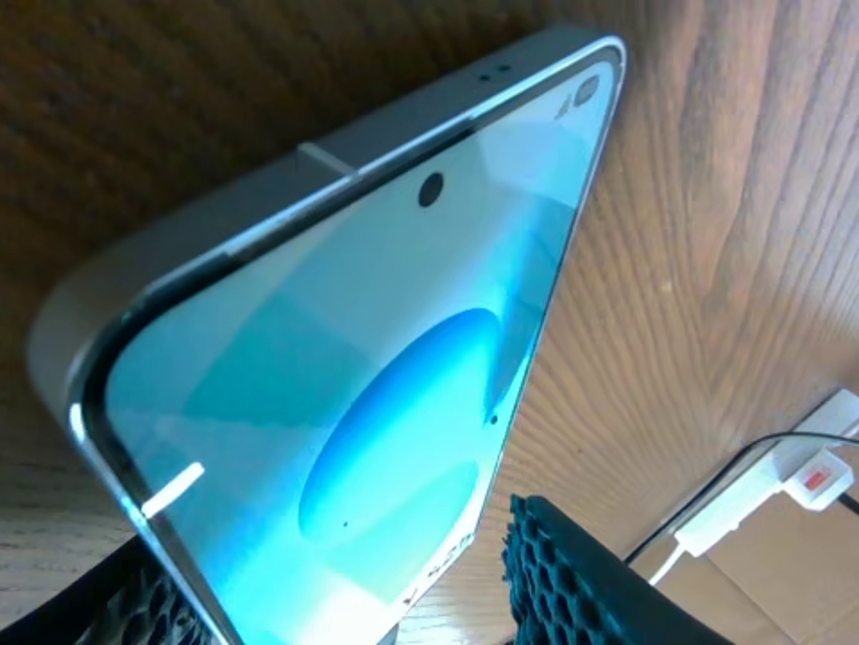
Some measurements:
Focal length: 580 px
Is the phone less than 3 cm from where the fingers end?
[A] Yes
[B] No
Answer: B
